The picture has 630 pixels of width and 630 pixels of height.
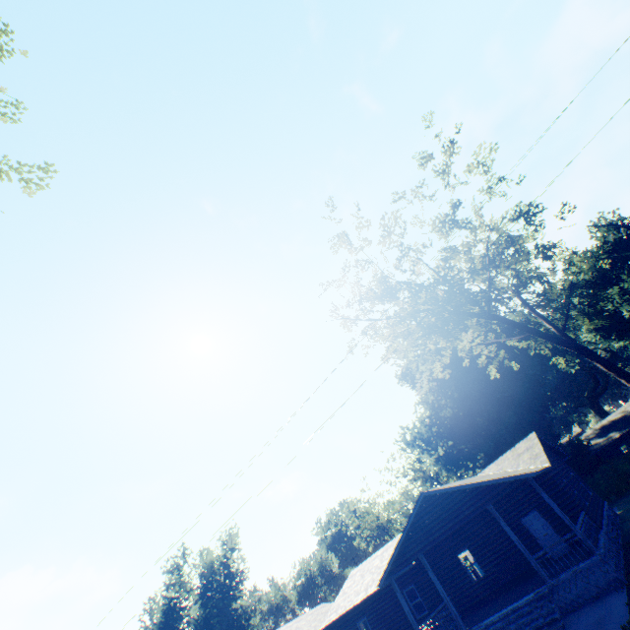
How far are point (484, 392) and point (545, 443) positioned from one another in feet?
45.2

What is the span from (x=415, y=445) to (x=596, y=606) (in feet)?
93.7

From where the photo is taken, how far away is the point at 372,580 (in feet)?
79.0

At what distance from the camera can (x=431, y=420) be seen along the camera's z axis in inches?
1545

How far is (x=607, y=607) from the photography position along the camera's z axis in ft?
39.0

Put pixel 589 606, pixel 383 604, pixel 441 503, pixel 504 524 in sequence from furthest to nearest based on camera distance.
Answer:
pixel 383 604 → pixel 441 503 → pixel 504 524 → pixel 589 606

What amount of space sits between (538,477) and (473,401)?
66.1 feet

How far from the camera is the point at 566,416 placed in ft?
227

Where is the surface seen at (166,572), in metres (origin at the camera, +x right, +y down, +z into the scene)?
(-34.10, 59.25, 72.50)

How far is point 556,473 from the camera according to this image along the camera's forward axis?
20312mm

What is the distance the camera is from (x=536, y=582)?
15938 millimetres

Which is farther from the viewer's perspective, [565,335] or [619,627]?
[565,335]

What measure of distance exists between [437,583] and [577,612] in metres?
6.05

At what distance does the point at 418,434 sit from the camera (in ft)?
130

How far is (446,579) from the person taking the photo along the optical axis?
20.8 metres

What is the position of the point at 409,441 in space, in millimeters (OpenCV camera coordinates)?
(12255, 16489, 41062)

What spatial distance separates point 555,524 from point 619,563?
3.11 meters

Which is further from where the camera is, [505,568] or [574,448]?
[574,448]

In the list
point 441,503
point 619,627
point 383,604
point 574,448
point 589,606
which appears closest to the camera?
point 619,627

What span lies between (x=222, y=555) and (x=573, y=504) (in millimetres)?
79172

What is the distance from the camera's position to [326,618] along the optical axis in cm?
2489

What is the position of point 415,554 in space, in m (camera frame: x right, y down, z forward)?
(5.73, 13.61, 17.89)

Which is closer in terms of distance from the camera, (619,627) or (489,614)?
(619,627)
